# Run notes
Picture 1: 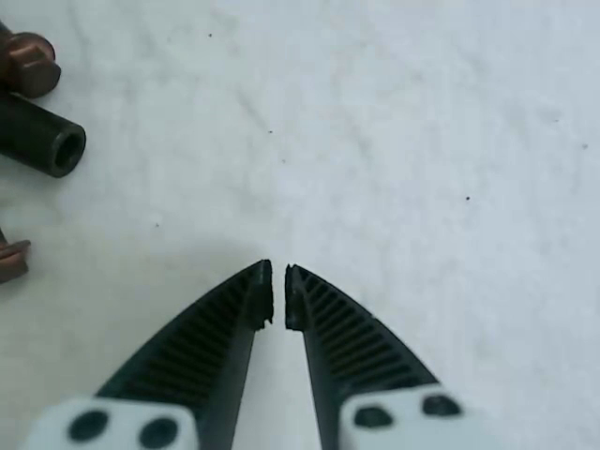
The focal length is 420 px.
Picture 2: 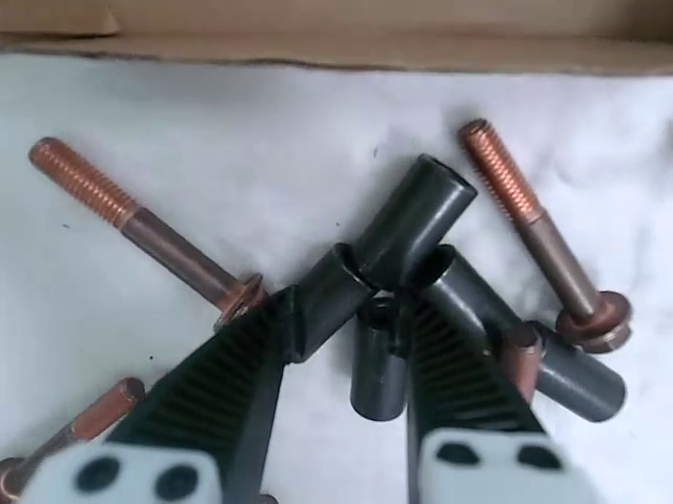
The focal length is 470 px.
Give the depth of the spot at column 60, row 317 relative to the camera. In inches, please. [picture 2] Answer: 6.3 inches.
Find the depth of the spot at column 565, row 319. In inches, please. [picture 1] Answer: 6.2 inches, roughly.
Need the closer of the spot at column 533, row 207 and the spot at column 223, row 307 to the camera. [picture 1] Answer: The spot at column 223, row 307 is closest.
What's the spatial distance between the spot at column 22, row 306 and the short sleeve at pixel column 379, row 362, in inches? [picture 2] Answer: 4.8 inches or so.
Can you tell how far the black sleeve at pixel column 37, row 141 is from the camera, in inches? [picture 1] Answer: Close to 5.0 inches.
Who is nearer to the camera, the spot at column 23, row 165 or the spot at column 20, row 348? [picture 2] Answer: The spot at column 23, row 165 is closer.
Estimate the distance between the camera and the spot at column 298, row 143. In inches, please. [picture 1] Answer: Around 6.2 inches.
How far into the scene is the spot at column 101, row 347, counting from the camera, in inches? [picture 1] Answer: The depth is 5.5 inches.
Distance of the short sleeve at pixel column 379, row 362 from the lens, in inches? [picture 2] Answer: Roughly 5.5 inches from the viewpoint.
